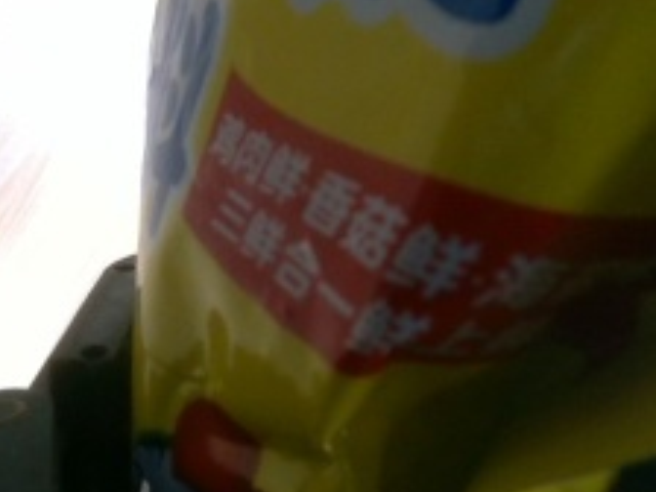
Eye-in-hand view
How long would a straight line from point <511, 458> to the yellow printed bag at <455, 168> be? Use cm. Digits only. 3.1
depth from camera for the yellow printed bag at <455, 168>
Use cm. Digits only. 4.7
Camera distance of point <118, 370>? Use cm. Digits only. 7.6
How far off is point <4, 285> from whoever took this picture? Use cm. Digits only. 29.8
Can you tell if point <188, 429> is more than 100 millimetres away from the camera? Nope
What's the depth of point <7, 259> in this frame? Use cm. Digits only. 28.9
